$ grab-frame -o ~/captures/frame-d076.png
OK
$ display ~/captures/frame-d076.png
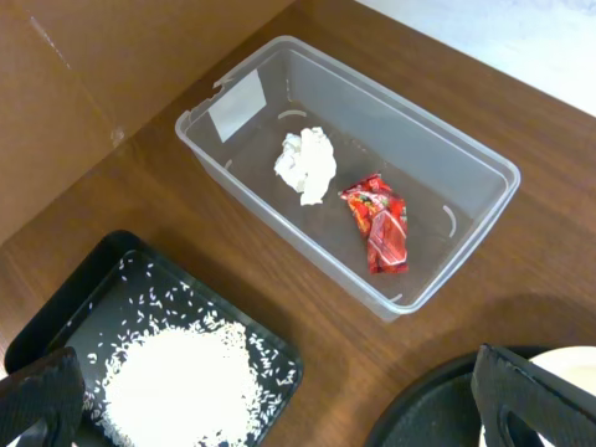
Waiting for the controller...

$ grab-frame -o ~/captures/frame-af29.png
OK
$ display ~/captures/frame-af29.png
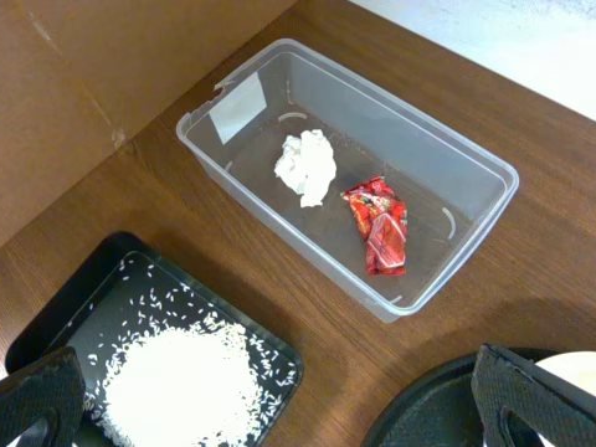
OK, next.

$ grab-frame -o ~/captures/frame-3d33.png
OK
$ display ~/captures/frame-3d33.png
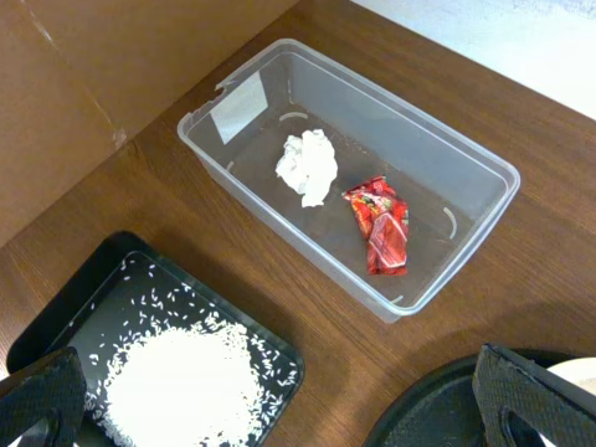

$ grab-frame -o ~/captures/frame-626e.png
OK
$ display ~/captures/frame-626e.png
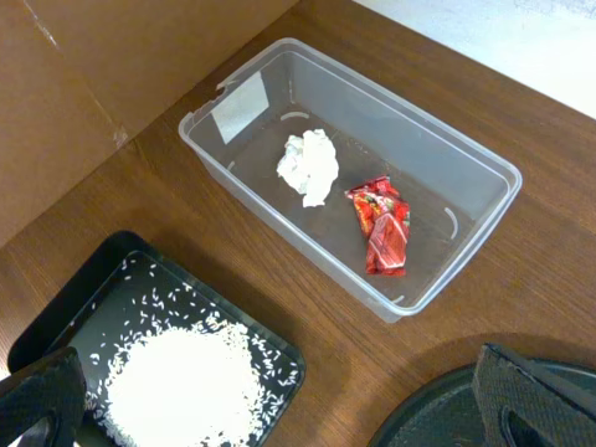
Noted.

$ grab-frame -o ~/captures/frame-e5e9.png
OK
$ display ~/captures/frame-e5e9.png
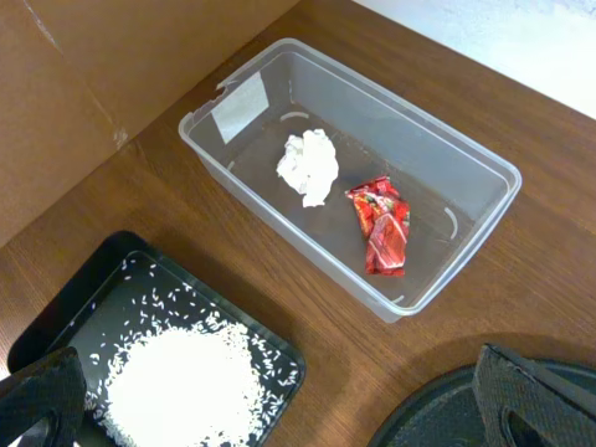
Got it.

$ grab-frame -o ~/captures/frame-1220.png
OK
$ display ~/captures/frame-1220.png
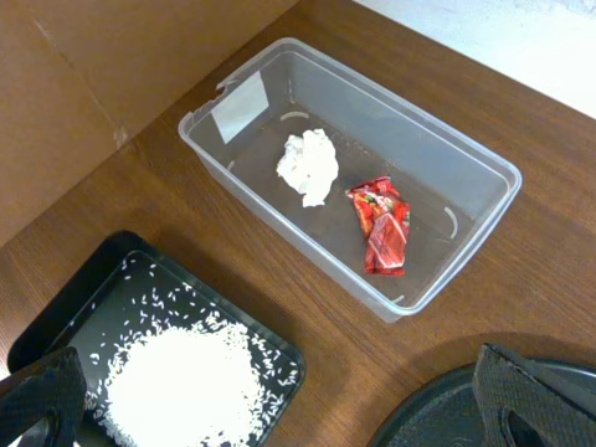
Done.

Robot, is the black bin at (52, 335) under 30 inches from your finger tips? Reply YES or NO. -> YES
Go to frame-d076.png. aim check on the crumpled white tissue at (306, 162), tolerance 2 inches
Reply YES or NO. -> NO
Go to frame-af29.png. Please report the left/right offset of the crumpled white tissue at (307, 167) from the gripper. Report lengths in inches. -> 1.1 right
